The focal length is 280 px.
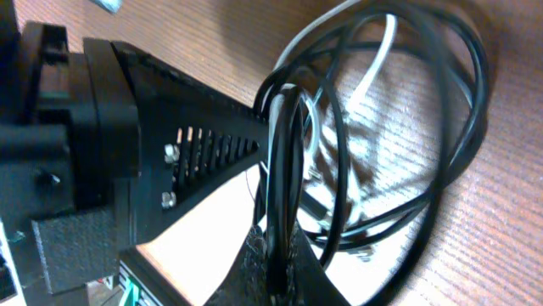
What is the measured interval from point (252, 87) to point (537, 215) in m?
0.162

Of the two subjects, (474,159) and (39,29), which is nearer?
(39,29)

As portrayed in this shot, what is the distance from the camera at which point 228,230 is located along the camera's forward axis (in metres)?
0.242

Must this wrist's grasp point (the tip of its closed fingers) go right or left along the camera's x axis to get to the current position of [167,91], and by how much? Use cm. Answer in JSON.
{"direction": "left", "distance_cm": 3.5}

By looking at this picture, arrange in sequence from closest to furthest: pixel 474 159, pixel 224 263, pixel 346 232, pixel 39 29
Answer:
pixel 39 29 → pixel 474 159 → pixel 346 232 → pixel 224 263

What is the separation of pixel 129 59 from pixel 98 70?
0.056 ft

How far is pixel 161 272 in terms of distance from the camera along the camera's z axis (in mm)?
336

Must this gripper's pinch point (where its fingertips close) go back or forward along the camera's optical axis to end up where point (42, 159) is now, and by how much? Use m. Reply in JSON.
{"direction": "back", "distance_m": 0.035}

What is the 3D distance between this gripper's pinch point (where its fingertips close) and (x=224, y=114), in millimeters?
56

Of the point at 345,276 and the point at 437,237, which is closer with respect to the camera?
the point at 437,237

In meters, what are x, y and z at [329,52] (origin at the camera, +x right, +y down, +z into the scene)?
(0.033, -0.054, 0.150)

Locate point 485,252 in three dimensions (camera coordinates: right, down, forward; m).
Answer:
(0.109, 0.050, 0.137)

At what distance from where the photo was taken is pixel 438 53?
124 millimetres

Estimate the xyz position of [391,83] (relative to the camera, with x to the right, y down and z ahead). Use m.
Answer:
(0.062, -0.034, 0.138)

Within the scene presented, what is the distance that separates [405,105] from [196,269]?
257 millimetres

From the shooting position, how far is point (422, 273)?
0.518ft

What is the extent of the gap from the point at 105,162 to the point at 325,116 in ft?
0.392

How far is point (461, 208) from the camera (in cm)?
13.7

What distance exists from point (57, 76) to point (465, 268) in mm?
197

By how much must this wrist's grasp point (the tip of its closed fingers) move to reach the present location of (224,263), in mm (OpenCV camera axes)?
(-42, 71, 165)

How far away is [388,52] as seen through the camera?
135 mm

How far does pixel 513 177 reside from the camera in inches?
4.80

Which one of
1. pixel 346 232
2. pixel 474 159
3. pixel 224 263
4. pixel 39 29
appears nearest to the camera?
pixel 39 29

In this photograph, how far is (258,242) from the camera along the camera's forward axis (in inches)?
3.17

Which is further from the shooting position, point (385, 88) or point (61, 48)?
point (385, 88)

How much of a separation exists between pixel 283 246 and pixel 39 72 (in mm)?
89

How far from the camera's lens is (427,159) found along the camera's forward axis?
0.457 ft
